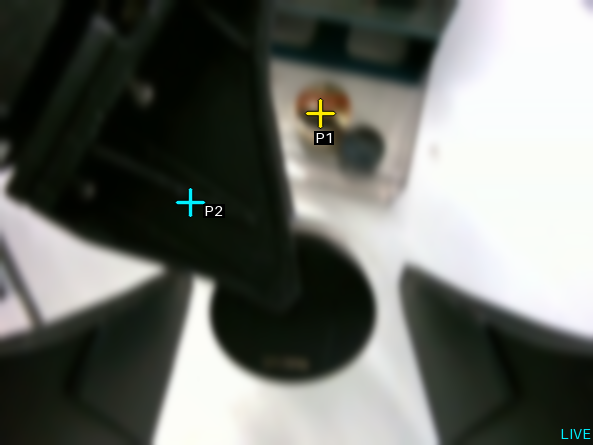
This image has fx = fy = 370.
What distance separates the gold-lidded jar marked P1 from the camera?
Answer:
About 35.3 centimeters.
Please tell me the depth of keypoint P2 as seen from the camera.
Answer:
About 10.6 centimeters.
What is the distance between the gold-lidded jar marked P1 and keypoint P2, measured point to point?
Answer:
About 27.2 centimeters.
